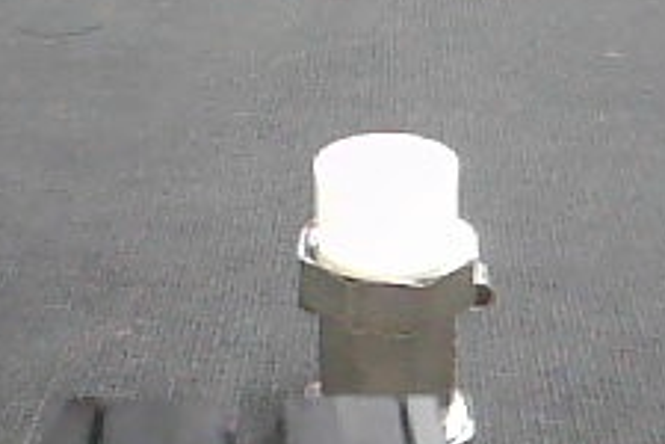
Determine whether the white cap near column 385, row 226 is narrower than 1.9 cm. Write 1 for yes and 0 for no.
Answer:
0
